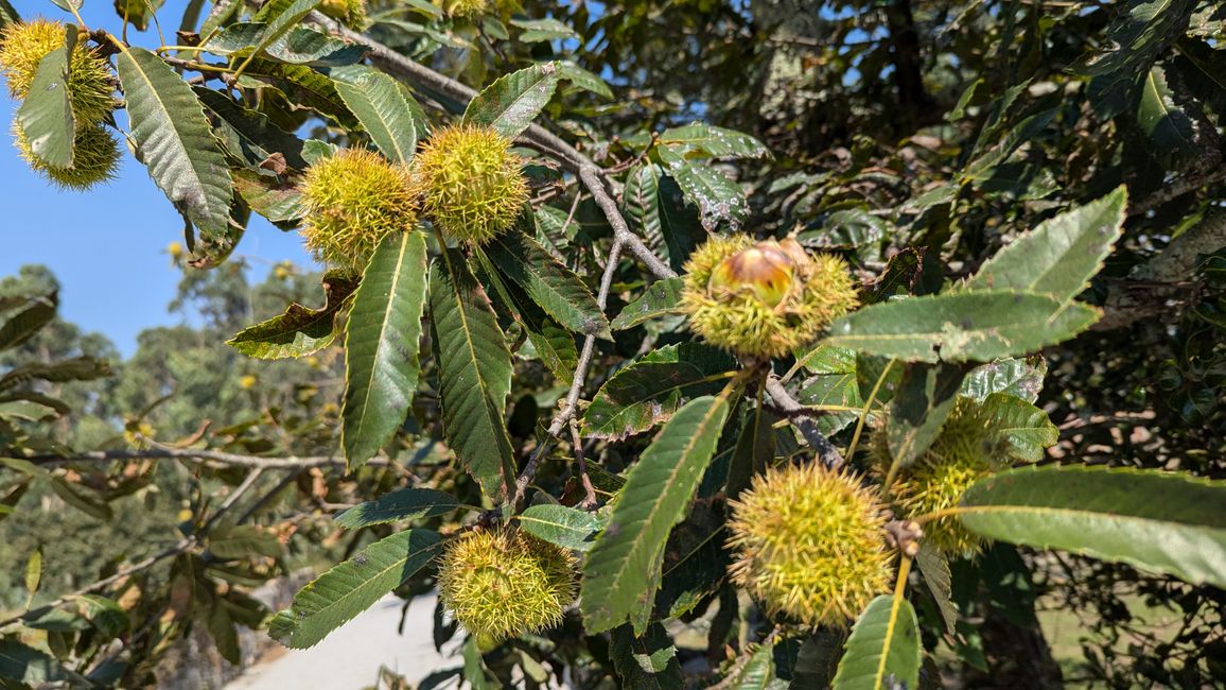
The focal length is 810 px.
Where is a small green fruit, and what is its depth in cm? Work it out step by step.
Pixel: (763, 295)
Opposite edges: (682, 292), (857, 298)
Span in pixels = sqrt((857 - 682)^2 + (298 - 292)^2) = 175 px
Physical span: about 6.8 cm
Distance = focal length * physical span / span in pixels = 810 * 6.8 / 175 = 31.5 cm
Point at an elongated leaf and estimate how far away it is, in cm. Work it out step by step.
Pixel: (961, 327)
Opposite edges: (832, 334), (1099, 314)
Span in pixels = sqrt((1099 - 832)^2 + (334 - 314)^2) = 268 px
Physical span: about 9.4 cm
Distance = focal length * physical span / span in pixels = 810 * 9.4 / 268 = 28.4 cm
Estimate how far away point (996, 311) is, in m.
0.278
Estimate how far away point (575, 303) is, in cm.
40.8
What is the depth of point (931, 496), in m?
0.308
